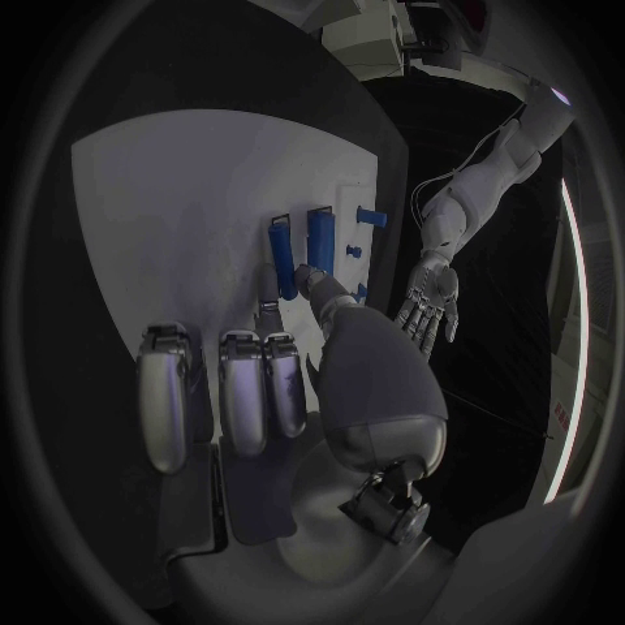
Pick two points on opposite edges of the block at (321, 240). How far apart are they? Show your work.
True size ~ 2.7 cm
Opposite edges: (307, 240), (335, 240)
Size in the image = 335 - 307 = 28 px
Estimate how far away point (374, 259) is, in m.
0.391
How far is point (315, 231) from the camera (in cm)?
15.3
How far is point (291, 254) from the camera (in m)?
0.140
